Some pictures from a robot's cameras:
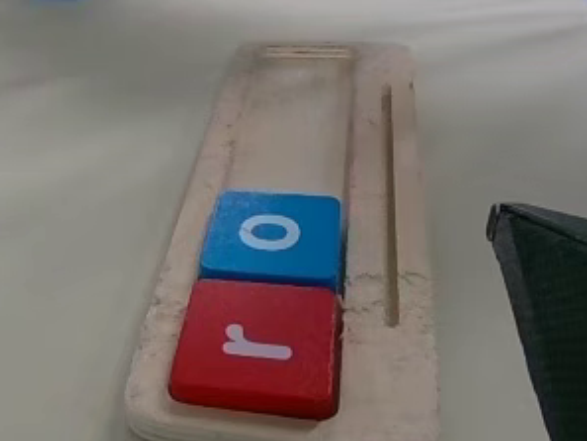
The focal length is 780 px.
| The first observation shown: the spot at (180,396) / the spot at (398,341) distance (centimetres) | 4.4 |
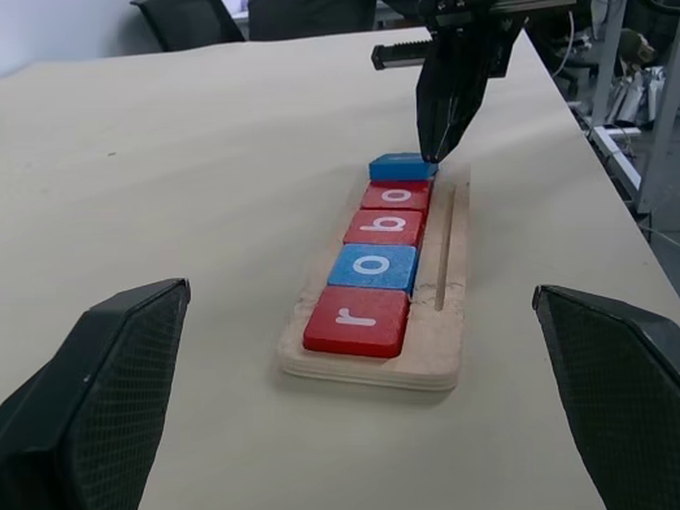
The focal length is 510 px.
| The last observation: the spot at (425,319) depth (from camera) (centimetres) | 17.0 |
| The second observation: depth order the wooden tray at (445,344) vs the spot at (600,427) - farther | wooden tray at (445,344) |
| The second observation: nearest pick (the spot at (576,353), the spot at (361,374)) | spot at (576,353) |
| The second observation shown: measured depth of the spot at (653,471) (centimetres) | 6.6 |
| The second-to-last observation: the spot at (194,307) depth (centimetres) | 16.0 |
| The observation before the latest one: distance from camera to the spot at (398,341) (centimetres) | 16.0 |
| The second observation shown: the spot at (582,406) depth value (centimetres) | 8.5 |
